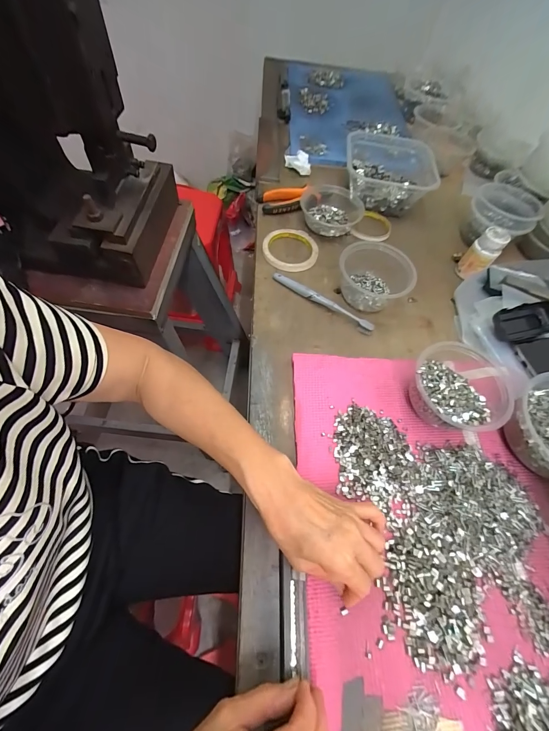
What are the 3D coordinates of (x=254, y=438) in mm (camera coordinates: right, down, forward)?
(-20, 74, 316)

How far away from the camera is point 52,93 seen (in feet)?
1.131

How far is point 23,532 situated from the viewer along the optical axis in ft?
0.755

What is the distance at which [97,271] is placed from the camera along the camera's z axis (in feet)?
1.659

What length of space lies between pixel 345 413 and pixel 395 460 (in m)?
0.080

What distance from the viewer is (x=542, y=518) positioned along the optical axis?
14.20 inches

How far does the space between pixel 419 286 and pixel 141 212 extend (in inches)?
22.97

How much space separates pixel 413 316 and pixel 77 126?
536mm

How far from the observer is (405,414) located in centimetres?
41.1

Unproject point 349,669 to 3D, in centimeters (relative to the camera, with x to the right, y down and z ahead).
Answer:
(6.8, 27.6, 28.2)

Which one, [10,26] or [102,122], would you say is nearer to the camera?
[10,26]

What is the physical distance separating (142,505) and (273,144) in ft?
2.546

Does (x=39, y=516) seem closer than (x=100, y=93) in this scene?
Yes

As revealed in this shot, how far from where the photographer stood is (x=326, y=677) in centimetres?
27.9

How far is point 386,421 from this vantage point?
0.399 metres

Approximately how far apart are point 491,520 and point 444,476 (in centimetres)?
6.1

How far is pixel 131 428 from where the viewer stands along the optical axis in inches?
35.62

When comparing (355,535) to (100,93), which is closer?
(355,535)

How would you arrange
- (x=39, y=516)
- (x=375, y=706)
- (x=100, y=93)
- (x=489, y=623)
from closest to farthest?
(x=39, y=516) → (x=375, y=706) → (x=489, y=623) → (x=100, y=93)

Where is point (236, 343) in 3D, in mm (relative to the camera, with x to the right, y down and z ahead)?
(-131, -75, 1070)

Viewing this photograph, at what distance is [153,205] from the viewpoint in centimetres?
51.8

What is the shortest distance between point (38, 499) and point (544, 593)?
0.493m

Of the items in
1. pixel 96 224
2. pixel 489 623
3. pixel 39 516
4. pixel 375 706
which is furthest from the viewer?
pixel 96 224
